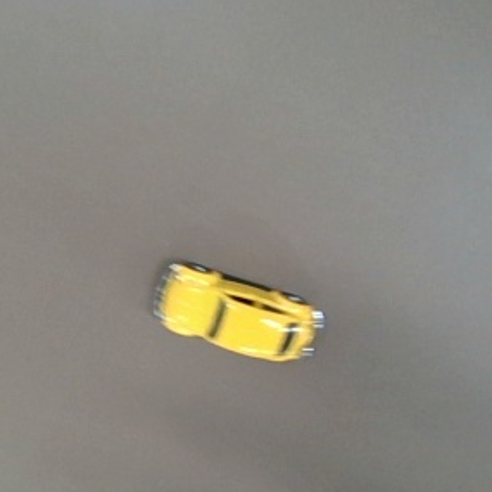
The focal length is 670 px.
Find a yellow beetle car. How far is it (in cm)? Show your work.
Position in the image: (249, 318)
Edges: (226, 347), (247, 281)
Size in pixels = √((247 − 226)² + (347 − 281)²) = 69 px
Physical size ≈ 4.7 cm
Depth = focal length × physical size ÷ size in pixels = 670 × 4.7 ÷ 69 = 45.6 cm
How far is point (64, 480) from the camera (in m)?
0.520
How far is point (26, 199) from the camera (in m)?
0.445
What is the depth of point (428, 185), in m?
0.433
